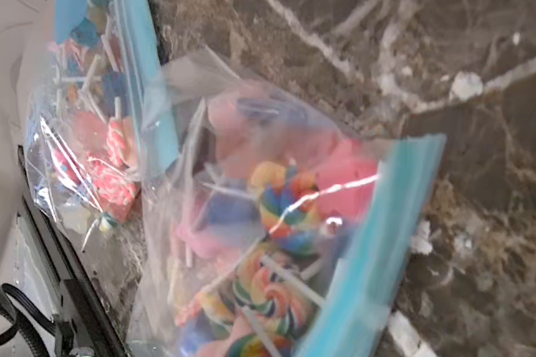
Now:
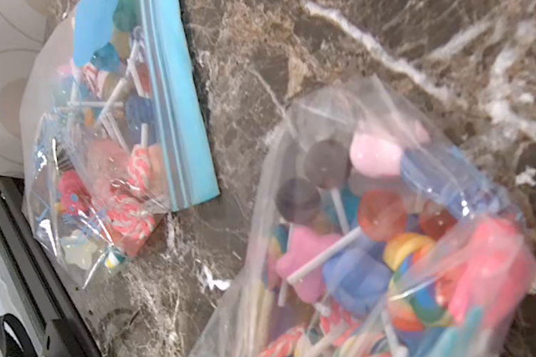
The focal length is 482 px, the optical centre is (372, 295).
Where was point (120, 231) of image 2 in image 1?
[106, 198]
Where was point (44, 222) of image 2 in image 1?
[42, 190]
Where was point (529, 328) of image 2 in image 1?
[411, 284]
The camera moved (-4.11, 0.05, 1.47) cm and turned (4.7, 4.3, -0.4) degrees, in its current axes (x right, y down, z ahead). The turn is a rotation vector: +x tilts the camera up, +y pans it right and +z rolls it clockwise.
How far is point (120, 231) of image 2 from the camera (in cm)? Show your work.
Same point in image 1: (106, 198)
Lens distortion: small, but non-square pixels can throw off triangulation
Estimated depth ≈ 25.9 cm
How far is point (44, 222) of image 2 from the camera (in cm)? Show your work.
Same point in image 1: (42, 190)
Lens distortion: small, but non-square pixels can throw off triangulation
Estimated depth ≈ 27.0 cm
